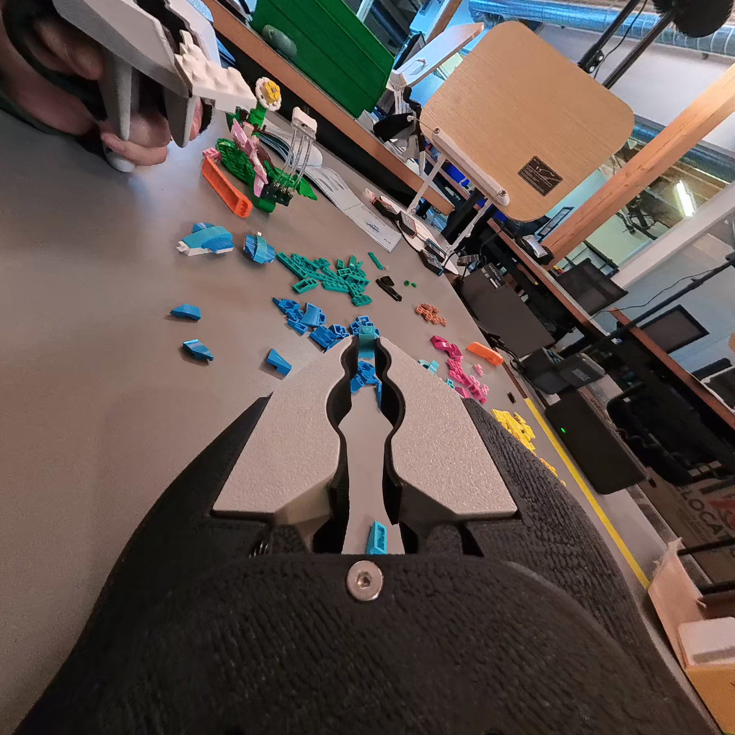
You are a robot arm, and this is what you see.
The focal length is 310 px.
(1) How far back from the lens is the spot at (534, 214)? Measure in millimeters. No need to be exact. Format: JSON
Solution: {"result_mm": 571}
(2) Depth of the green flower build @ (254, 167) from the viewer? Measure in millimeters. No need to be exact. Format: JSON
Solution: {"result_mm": 267}
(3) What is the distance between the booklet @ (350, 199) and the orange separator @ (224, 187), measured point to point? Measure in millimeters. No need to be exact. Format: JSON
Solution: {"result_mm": 307}
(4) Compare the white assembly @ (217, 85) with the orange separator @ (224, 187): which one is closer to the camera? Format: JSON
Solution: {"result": "white assembly"}
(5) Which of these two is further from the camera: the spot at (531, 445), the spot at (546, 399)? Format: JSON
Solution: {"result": "spot at (546, 399)"}
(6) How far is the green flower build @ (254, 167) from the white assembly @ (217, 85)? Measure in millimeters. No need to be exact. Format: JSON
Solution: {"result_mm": 172}
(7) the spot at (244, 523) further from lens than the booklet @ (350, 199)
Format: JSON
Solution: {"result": false}
